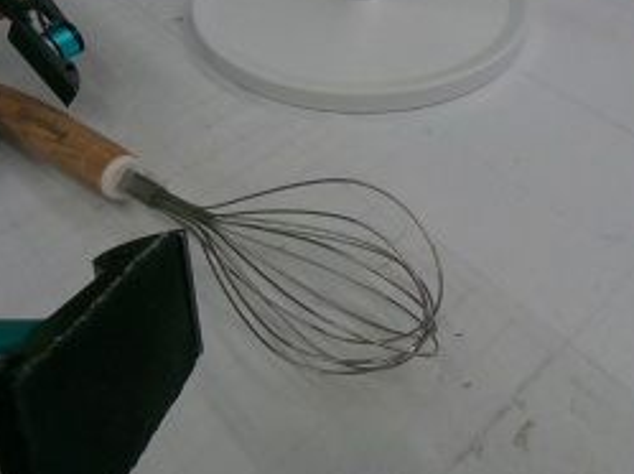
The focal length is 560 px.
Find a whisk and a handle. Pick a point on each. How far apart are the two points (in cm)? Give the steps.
Whisk: pixel (334, 299), depth ≈ 21.7 cm
Handle: pixel (31, 123), depth ≈ 25.1 cm
Difference across the image ≈ 16.1 cm
Depth difference = 25.1 - 21.7 = 3.4 cm
Straight-line distance = sqrt(difference across the image^2 + depth difference^2) = sqrt(16.1^2 + 3.4^2) = 16.5 cm
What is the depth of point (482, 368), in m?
0.20
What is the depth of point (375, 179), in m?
0.26
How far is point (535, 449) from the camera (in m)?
0.18
